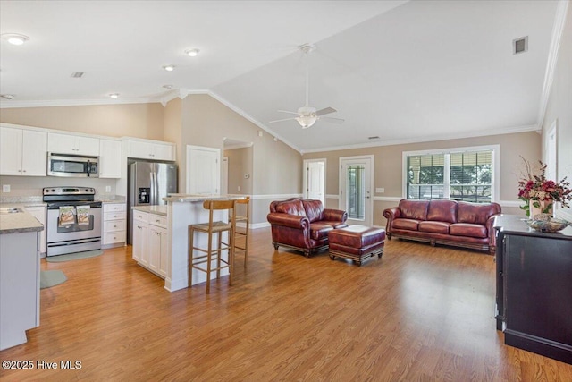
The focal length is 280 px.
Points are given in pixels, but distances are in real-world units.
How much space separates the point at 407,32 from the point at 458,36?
0.66 m

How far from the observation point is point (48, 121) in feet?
16.2

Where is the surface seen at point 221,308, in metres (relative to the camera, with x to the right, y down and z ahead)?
(-0.65, 1.17, 2.74)

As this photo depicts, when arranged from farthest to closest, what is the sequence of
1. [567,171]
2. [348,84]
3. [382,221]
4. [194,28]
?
[382,221] > [348,84] > [194,28] > [567,171]

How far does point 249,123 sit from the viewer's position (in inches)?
299

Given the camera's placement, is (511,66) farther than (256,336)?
Yes

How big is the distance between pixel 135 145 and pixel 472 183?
7535mm

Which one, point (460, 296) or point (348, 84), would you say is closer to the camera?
point (460, 296)

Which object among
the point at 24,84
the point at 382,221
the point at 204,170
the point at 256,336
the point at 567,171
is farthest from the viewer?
the point at 382,221

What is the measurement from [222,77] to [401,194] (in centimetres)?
534

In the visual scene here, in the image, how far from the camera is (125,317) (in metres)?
2.54

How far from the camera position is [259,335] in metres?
2.27

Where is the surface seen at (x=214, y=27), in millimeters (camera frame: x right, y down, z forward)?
(-847, -1950, 3281)

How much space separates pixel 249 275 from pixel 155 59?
3.34 metres

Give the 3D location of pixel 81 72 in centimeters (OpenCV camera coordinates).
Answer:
(-290, -168, 391)

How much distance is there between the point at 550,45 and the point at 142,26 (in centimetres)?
507

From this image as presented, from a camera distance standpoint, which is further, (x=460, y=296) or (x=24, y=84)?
(x=24, y=84)

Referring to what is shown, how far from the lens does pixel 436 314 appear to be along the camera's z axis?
268 centimetres

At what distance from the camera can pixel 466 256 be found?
4.91 meters

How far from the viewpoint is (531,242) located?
2115 mm

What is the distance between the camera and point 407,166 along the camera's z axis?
24.2ft

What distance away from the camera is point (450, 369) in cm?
187

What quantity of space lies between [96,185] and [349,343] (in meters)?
5.51
